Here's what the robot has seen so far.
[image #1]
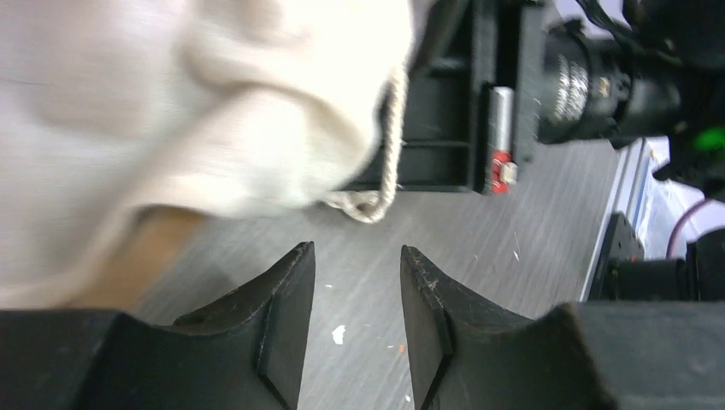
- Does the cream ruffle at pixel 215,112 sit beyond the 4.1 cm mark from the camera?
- yep
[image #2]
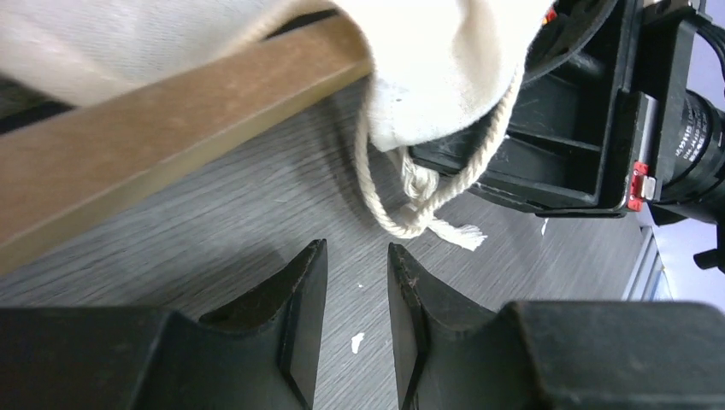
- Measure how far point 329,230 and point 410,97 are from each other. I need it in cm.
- 10.1 cm
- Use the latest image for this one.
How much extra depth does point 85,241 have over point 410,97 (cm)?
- 2.6 cm
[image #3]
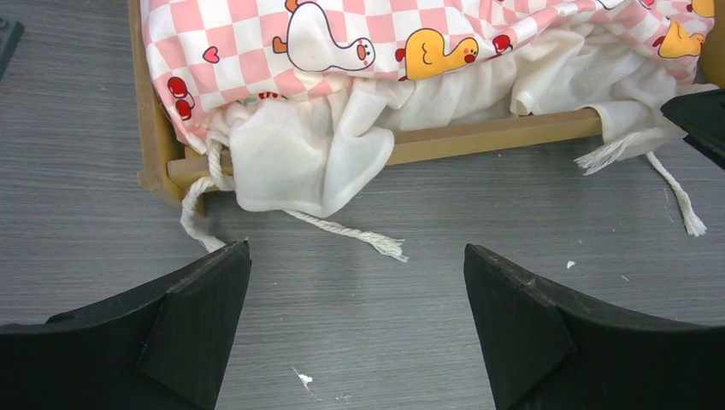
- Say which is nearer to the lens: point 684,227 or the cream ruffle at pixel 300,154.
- the cream ruffle at pixel 300,154
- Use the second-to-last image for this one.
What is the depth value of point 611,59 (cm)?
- 15.4 cm
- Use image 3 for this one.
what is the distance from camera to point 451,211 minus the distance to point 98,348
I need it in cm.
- 29.4 cm
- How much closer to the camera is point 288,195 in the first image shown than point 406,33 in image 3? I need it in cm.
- 10.3 cm
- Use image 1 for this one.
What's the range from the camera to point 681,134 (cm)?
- 20.2 cm
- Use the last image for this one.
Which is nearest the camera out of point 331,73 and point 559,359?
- point 559,359
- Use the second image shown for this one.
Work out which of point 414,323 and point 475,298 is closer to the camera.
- point 414,323
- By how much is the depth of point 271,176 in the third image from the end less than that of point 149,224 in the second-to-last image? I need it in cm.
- 2.9 cm
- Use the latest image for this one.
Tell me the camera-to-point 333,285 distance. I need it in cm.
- 32.4 cm
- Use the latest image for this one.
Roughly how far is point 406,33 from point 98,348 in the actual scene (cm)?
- 21.1 cm
